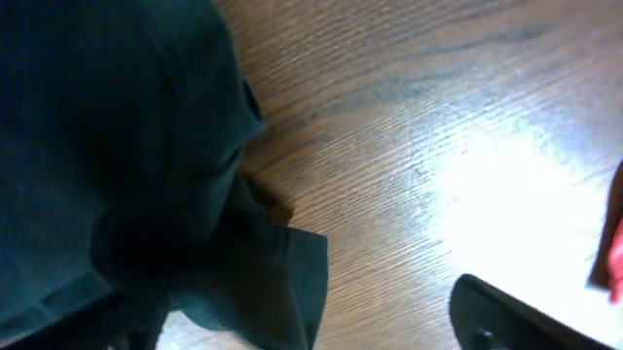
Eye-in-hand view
How much distance separates the camera from the garment at pixel (93, 88)? 10.8 centimetres.
hmm, the garment at pixel (93, 88)... left of my hand or right? Left.
Which one, up or down in the camera frame, makes the tool point straight at the garment at pixel (93, 88)? Up.
